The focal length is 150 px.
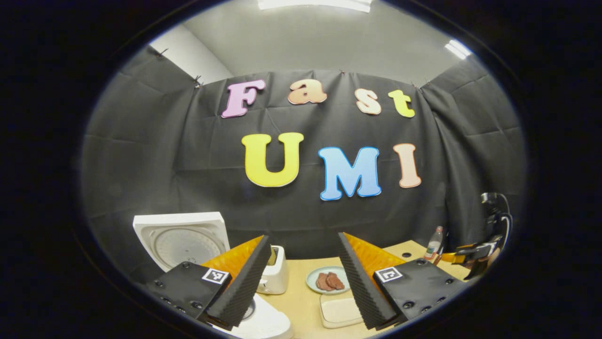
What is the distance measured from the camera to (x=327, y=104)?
84.1 centimetres

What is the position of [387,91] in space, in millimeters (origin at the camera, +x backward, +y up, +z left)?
(-823, 660, -629)

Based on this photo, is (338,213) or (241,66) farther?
(241,66)

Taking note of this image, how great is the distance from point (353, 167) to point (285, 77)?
0.856m

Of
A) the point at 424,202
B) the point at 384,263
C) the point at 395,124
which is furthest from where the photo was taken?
the point at 395,124

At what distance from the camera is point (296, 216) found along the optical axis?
77.5cm

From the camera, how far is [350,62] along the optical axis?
1.623 meters

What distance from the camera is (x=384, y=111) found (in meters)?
0.812

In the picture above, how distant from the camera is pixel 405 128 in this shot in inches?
31.24

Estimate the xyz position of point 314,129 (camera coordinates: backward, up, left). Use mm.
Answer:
(-828, 271, -72)

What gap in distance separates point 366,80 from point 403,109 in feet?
1.206

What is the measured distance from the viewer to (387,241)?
29.13 inches

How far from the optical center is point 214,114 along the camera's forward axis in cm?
83.5

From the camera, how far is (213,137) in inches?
31.99

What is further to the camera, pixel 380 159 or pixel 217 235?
pixel 380 159

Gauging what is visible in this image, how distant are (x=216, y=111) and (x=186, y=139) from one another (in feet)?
1.001

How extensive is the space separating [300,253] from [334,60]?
2.624 meters
